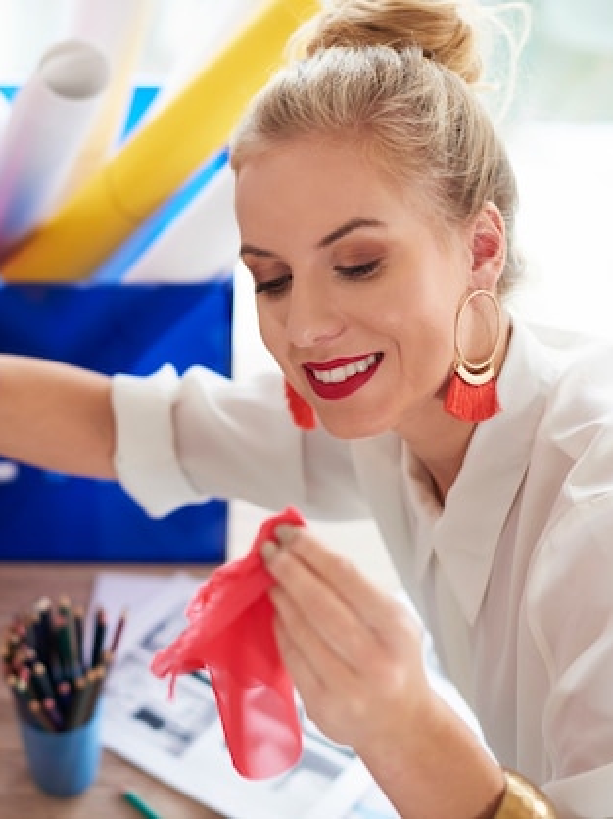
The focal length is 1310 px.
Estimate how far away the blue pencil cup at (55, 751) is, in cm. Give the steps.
Opposite edges: (101, 704), (44, 792)
Actual span ≈ 8.3 cm
Apparent span = √((101 − 44)² + (792 − 704)²) = 105 px
Distance = focal length × actual span ÷ apparent span = 1310 × 8.3 ÷ 105 = 103.6 cm
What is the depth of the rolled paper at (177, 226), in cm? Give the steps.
Opposite edges: (92, 280), (227, 150)
Actual span ≈ 16.9 cm
Apparent span = √((227 − 92)² + (280 − 150)²) = 187 px
Distance = focal length × actual span ÷ apparent span = 1310 × 16.9 ÷ 187 = 118.4 cm
